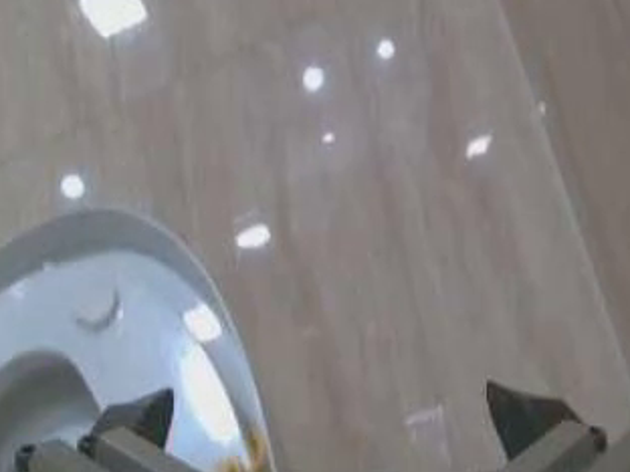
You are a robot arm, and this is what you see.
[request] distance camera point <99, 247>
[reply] 50.8 centimeters
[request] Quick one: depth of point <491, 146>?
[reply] 72.9 centimeters
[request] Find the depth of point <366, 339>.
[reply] 69.2 centimeters
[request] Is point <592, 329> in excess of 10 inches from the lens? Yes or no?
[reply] yes
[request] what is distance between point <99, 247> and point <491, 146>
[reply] 43.4 centimeters
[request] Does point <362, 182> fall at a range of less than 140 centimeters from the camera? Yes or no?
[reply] yes
